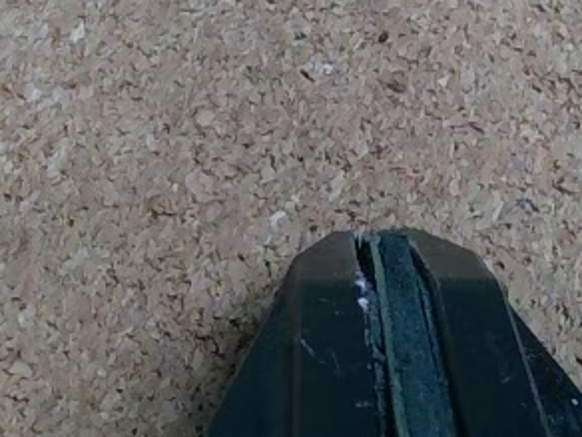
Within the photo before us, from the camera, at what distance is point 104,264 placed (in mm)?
105

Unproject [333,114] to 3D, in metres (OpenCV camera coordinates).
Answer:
(0.006, -0.015, 0.113)

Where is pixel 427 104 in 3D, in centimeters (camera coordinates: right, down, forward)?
(2.0, -1.7, 11.4)

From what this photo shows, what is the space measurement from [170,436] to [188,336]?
0.041 feet

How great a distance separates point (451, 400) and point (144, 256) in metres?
0.052

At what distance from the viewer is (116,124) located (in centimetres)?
11.3

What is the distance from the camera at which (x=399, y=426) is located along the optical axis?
0.212ft

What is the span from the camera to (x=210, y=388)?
9.9 centimetres

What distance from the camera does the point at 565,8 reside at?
12.0 cm

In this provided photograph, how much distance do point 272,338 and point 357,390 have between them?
0.015 metres

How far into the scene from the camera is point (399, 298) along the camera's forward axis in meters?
0.080

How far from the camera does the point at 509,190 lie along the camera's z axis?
10.9 centimetres

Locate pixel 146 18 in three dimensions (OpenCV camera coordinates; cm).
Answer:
(-2.2, -3.1, 11.9)

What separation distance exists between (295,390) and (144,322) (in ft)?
0.131

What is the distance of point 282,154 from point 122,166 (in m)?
0.022

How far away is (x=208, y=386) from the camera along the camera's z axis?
0.099 metres

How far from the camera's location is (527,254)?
105 millimetres
